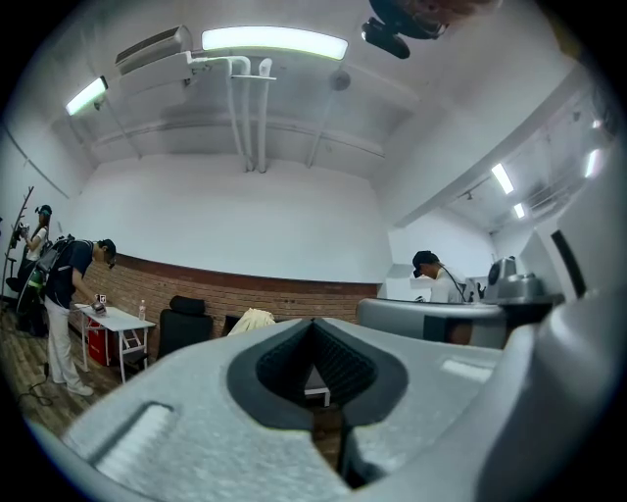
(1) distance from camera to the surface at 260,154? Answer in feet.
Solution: About 5.2 ft
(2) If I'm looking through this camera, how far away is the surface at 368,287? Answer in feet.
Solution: About 5.9 ft
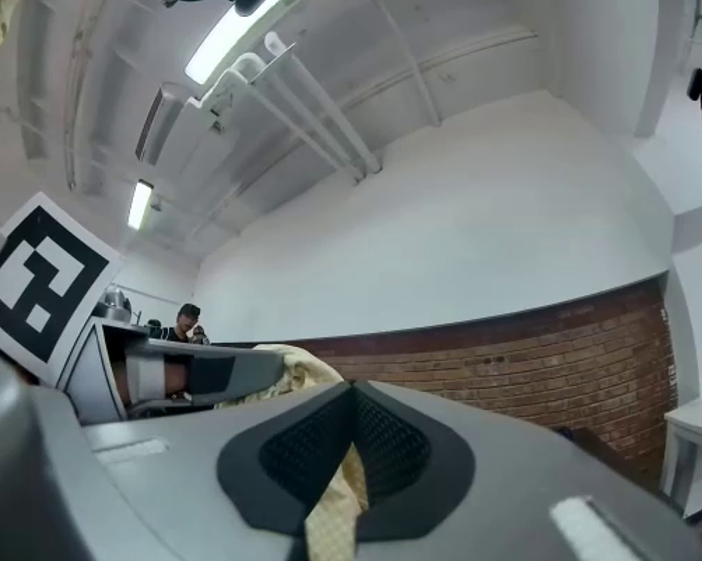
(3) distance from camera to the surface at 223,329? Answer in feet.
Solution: About 8.4 ft
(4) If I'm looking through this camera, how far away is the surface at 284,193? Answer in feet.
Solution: About 7.9 ft
